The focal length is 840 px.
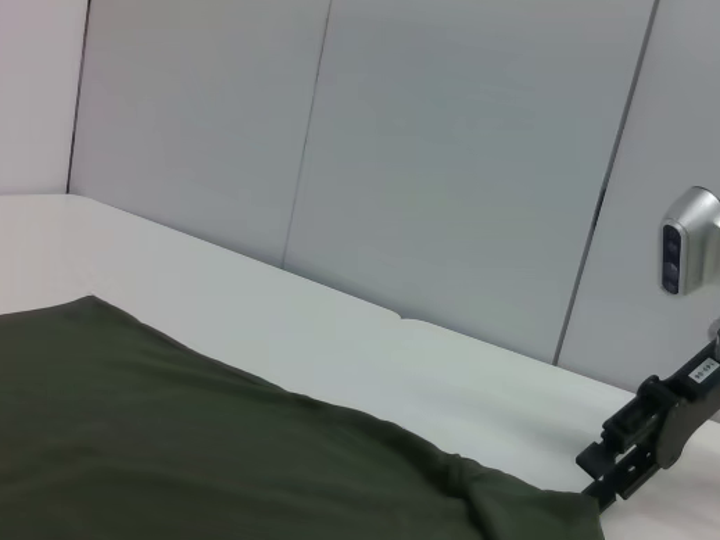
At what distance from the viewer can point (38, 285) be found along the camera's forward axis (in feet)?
2.85

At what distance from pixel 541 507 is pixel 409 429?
0.13 meters

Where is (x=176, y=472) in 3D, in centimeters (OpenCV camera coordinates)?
(-12.1, 13.4, 55.8)

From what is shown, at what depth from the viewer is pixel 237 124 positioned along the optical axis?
116.3 cm

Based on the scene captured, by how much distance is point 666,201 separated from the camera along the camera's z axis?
2.995 feet

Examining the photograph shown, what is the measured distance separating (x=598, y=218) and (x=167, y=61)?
2.095 feet

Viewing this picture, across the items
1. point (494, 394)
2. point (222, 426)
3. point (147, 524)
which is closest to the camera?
point (147, 524)

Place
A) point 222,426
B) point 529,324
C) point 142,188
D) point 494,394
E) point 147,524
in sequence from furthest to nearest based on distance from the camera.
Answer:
point 142,188
point 529,324
point 494,394
point 222,426
point 147,524

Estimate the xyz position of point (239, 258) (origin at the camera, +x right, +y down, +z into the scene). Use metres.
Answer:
(-0.164, -0.015, 1.146)

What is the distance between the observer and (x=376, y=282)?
1.09m

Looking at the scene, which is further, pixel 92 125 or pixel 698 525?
pixel 92 125

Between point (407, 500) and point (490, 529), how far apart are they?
0.06 m

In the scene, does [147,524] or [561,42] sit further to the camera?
[561,42]

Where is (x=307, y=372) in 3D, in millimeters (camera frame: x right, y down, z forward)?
(-49, 97, 791)

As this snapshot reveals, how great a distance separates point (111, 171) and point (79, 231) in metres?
0.19

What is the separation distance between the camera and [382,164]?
1068 mm

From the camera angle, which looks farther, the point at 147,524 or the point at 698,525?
the point at 698,525

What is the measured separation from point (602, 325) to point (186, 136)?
24.70 inches

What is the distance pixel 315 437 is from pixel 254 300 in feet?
1.15

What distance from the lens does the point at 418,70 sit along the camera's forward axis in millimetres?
1033

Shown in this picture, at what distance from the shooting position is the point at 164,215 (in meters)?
1.24

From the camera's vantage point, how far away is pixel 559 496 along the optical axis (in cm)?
63.7

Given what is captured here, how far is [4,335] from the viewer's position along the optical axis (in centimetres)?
72.4
